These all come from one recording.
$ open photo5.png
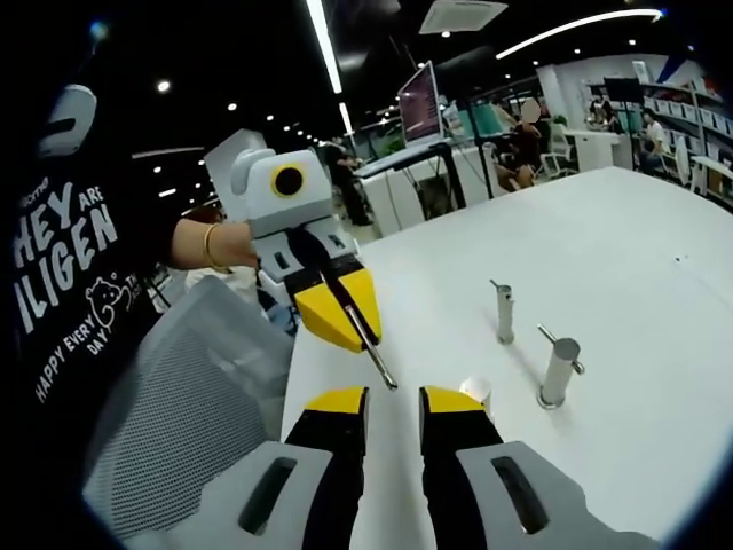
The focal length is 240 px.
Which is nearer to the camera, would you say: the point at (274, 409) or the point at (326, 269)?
the point at (326, 269)
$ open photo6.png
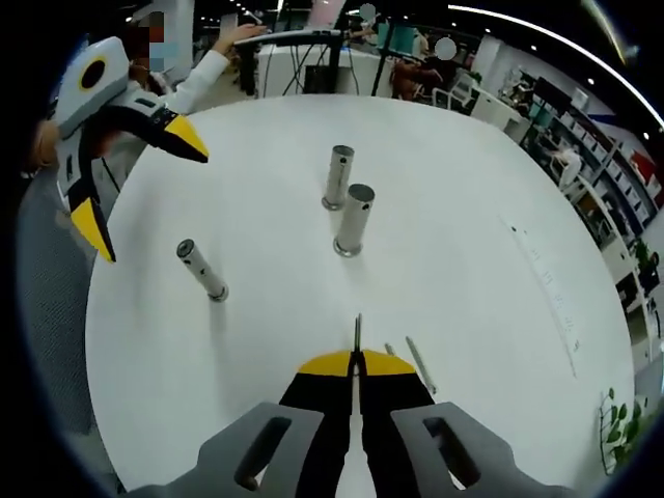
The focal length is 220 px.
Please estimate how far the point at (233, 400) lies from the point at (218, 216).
around 6.9 inches
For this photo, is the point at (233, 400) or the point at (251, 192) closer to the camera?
the point at (233, 400)
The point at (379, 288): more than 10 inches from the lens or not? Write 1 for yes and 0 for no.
0
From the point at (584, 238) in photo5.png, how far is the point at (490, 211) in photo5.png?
around 9.8 inches
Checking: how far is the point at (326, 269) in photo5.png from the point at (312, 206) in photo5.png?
around 2.6 inches
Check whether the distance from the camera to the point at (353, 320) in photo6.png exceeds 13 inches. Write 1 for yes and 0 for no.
0
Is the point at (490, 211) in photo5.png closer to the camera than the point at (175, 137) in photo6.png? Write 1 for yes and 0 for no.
0
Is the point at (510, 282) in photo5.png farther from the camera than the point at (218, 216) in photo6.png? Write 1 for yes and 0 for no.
1
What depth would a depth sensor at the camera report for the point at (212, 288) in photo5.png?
around 11.0 inches
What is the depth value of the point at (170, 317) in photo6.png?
around 5.3 inches
